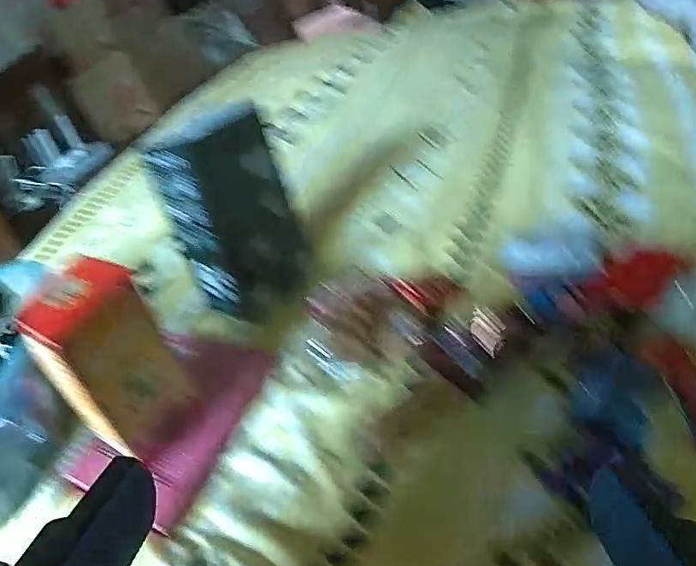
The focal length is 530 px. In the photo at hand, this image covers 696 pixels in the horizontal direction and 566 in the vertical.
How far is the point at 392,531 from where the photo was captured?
289mm

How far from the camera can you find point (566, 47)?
819 millimetres

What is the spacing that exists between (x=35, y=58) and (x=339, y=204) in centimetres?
178.4

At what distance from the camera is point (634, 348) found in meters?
0.313

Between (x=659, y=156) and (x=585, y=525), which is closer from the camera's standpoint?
(x=585, y=525)

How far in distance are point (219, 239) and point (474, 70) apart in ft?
1.960

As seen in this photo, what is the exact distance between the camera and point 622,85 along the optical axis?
2.127ft

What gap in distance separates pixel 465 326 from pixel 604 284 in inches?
4.34

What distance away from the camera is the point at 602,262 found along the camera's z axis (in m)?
0.376

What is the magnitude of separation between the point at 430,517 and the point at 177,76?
1.929 metres

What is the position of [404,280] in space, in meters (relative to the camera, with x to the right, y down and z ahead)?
(0.049, -0.003, 0.459)

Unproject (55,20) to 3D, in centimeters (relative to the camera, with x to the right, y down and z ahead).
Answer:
(-114.4, -102.8, 162.2)

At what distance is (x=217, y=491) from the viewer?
355mm

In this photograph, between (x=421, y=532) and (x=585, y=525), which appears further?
(x=421, y=532)

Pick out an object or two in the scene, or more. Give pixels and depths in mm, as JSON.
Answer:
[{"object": "bed", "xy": [377, 172], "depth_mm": 643}]

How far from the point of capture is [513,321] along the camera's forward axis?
1.211ft

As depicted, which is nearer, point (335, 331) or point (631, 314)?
point (631, 314)

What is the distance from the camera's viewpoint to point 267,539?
30.6 cm
